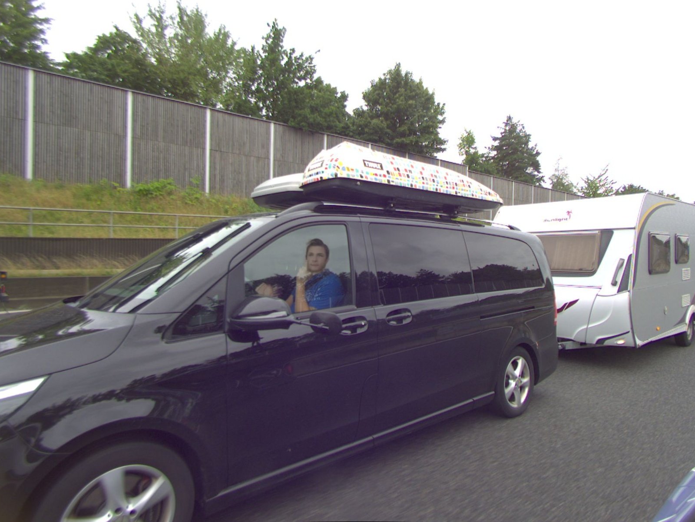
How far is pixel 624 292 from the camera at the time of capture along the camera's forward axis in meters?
5.73

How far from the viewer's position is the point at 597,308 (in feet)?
19.6

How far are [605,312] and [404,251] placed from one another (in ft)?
13.5

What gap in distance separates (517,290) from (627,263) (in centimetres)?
265

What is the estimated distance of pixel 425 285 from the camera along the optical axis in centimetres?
324

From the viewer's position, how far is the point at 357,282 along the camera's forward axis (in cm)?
291

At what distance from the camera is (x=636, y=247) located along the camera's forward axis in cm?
576

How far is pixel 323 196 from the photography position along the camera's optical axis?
412 centimetres

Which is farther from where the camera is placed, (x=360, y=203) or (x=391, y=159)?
(x=360, y=203)

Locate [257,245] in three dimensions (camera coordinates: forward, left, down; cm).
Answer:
(401, 83, -13)

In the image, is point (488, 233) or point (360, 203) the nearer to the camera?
point (360, 203)

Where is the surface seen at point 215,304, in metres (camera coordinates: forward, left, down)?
(3.01, 0.92, 0.29)

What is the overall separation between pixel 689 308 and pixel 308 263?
7275mm

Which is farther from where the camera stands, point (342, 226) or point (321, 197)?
point (321, 197)

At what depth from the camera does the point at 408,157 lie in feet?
11.4

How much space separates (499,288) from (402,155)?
5.06 feet

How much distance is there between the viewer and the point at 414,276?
127 inches

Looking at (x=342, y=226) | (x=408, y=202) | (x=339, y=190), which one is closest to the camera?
(x=342, y=226)

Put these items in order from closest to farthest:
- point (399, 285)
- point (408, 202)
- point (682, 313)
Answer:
point (399, 285)
point (408, 202)
point (682, 313)

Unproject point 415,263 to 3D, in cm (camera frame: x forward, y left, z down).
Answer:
(328, -52, 2)

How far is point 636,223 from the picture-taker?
586 cm

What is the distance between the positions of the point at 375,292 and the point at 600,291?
423cm

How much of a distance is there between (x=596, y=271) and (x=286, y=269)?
5097 millimetres
